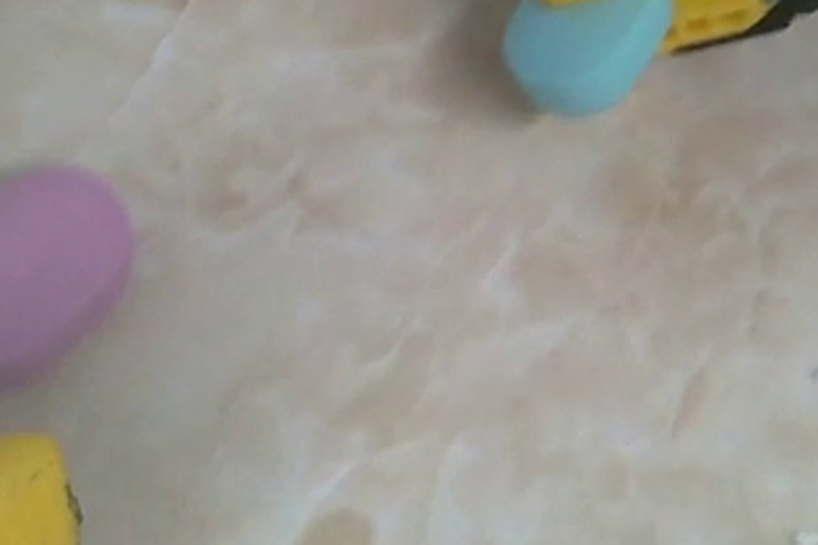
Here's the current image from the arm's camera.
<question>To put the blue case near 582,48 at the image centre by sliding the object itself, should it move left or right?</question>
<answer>left</answer>
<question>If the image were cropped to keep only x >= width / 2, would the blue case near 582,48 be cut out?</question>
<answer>no</answer>
